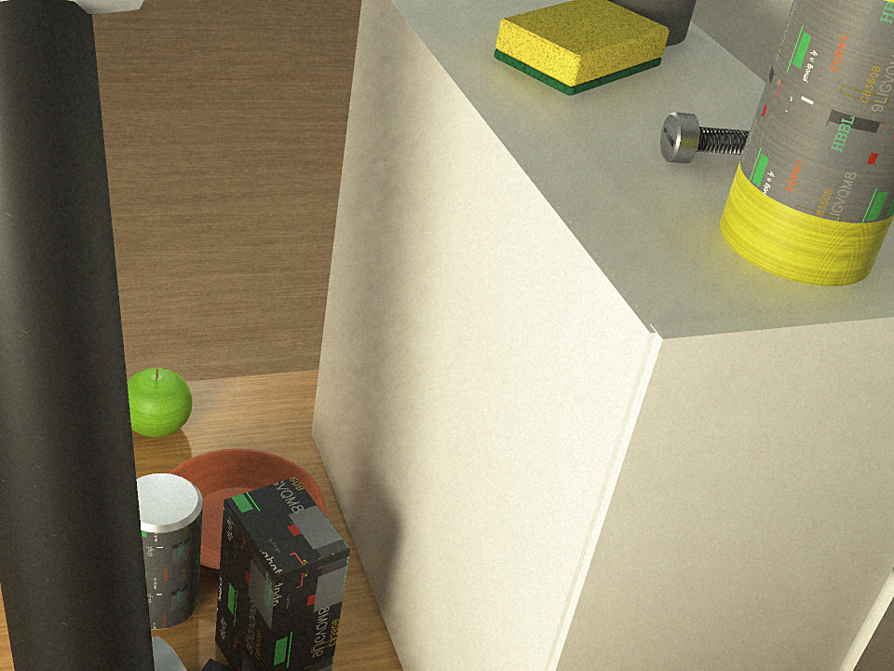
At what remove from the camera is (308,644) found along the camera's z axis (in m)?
0.912

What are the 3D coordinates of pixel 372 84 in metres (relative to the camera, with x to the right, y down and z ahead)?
(-0.059, -0.199, 0.943)

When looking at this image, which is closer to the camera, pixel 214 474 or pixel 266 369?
pixel 214 474

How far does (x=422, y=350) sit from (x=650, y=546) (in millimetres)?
270

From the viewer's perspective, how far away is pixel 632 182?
70.7 centimetres

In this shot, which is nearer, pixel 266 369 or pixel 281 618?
pixel 281 618

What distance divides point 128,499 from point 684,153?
38.3 centimetres

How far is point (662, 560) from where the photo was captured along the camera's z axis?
69.0 cm

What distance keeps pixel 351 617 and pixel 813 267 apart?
557 mm

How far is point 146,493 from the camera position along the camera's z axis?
3.090 feet

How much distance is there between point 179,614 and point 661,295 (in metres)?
0.558

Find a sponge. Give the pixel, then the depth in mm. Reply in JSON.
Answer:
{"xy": [580, 44], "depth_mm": 796}

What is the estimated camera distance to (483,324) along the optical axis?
2.533 ft

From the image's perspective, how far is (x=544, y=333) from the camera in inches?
27.15

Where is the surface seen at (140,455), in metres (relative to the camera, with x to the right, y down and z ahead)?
(-0.297, 0.116, 1.150)

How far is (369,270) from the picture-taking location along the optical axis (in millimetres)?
989

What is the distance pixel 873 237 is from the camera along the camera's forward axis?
24.92 inches

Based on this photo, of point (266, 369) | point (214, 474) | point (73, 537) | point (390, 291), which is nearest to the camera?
point (73, 537)
